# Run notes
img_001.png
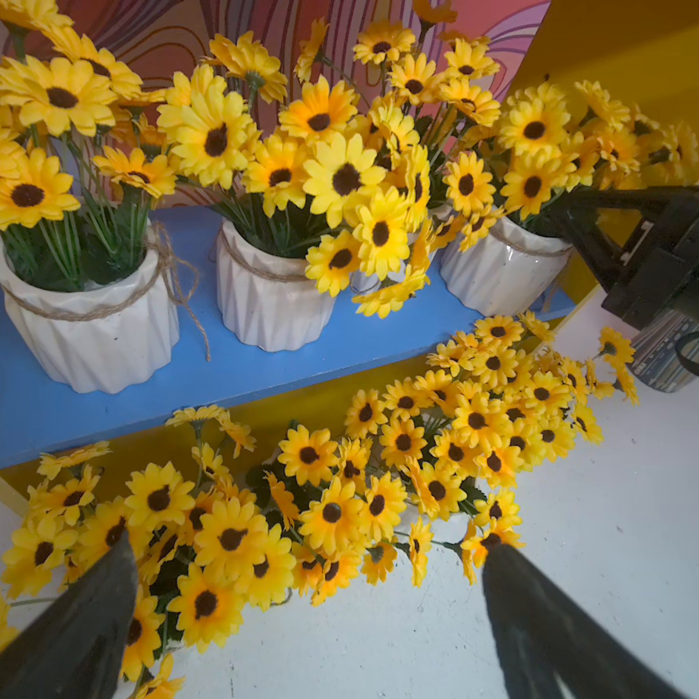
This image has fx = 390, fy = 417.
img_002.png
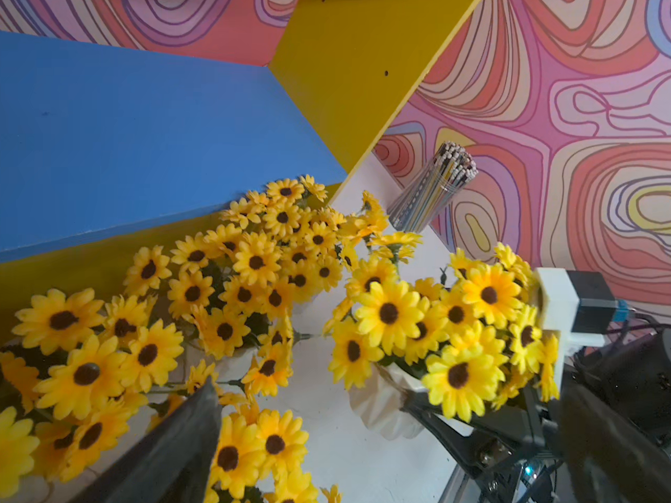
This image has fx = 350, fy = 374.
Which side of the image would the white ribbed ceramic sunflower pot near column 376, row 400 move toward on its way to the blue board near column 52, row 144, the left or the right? left
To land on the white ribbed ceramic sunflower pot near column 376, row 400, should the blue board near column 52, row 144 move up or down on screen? down
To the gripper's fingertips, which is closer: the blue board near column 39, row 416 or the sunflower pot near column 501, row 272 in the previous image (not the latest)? the blue board
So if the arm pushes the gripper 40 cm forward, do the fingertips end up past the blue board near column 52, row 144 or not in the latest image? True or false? true
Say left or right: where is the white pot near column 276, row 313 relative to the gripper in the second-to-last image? left
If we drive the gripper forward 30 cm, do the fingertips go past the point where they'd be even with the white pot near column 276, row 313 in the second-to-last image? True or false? true
